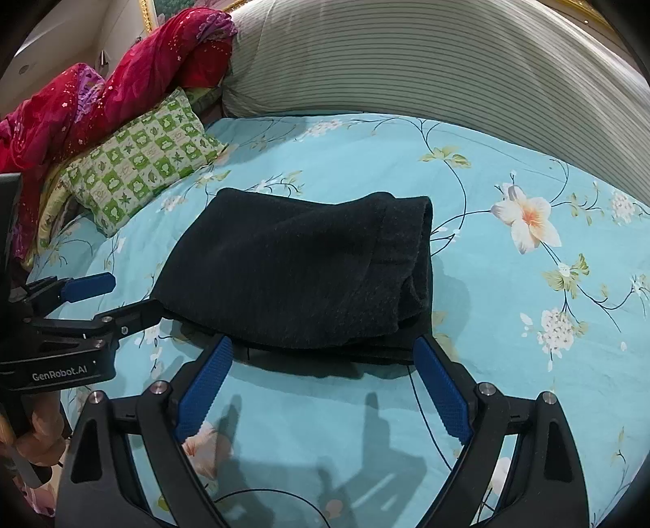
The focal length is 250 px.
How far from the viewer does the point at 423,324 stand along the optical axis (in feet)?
0.467

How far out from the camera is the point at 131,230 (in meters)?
0.325

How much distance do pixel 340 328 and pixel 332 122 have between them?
388 millimetres

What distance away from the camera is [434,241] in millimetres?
227

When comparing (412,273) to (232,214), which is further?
(232,214)

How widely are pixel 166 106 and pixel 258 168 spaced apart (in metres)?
0.306

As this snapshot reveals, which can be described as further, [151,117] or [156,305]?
[151,117]

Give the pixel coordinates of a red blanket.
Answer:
(81, 98)

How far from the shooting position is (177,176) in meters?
0.415

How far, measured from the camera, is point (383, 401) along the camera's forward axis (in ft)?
0.493

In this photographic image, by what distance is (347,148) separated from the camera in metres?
0.337

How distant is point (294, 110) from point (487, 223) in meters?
0.441

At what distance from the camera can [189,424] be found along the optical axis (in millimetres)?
65

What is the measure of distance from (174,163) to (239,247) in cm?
37.2

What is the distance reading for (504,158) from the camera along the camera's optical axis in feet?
0.837

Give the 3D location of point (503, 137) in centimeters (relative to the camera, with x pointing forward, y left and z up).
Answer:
(27.2, -28.4, 20.5)

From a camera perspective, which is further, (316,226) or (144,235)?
(144,235)

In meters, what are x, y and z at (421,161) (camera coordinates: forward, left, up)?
(0.285, -0.129, 0.138)
